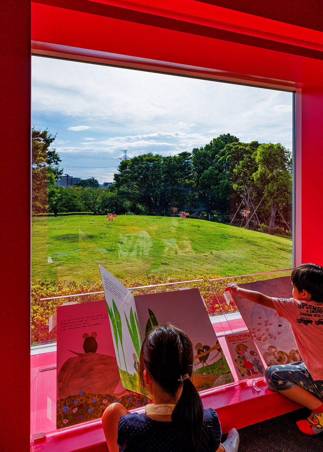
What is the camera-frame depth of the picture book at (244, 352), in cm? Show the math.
Edges: (238, 333), (253, 377)
Actual size across the line of sight ~ 34.2 cm
Apparent size = sqrt((253 - 238)**2 + (377 - 333)**2) = 46 px
Focal length ~ 280 px
Depth = focal length * actual size / apparent size = 280 * 34.2 / 46 = 208.2 cm
